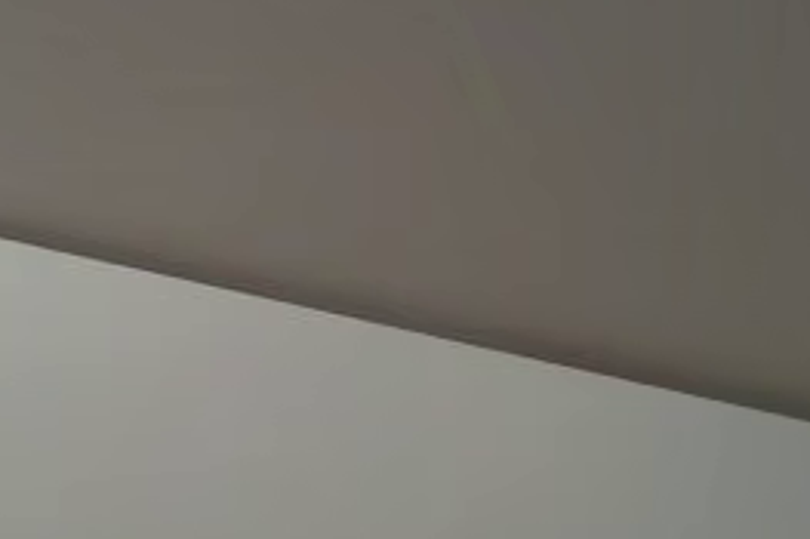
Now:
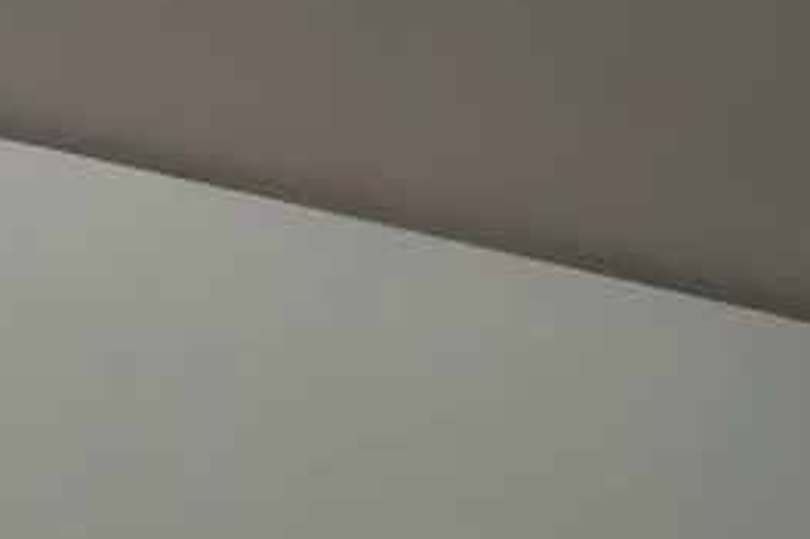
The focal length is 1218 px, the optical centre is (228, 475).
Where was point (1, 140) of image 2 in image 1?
[2, 236]
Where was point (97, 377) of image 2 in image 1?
[91, 480]
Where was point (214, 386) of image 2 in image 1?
[201, 488]
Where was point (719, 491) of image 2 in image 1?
out of view
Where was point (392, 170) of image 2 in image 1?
[373, 267]
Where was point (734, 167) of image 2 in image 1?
[694, 268]
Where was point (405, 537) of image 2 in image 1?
out of view
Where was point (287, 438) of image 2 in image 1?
out of view
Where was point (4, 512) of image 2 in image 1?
out of view
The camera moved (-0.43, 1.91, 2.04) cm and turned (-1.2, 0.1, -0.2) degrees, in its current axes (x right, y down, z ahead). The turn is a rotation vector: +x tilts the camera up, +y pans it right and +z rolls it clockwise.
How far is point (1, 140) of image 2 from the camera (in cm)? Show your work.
Match in image 1: (2, 236)
Lens distortion: small
Without the rotation = (2, 236) rotated by (1.2, -0.1, 0.2) degrees = (0, 209)
Shift in y = 209 - 140 = 69 px
Pixels from centre = 209 - 475 = -266 px
Depth = (focal length · move down - pixels from centre · move ahead) / shift = (1218 · 1.91 - (-266) · 2.04) / 69 = (2326.38 - (-542.64)) / 69 = 2869.02 / 69 = 41.6 cm
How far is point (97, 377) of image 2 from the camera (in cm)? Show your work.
Match in image 1: (91, 480)
Lens distortion: small
Without the rotation = (91, 480) rotated by (1.2, -0.1, 0.2) degrees = (89, 454)
Shift in y = 454 - 377 = 77 px
Pixels from centre = 454 - 475 = -21 px
Depth = (focal length · move down - pixels from centre · move ahead) / shift = (1218 · 1.91 - (-21) · 2.04) / 77 = (2326.38 - (-42.84)) / 77 = 2369.22 / 77 = 30.8 cm
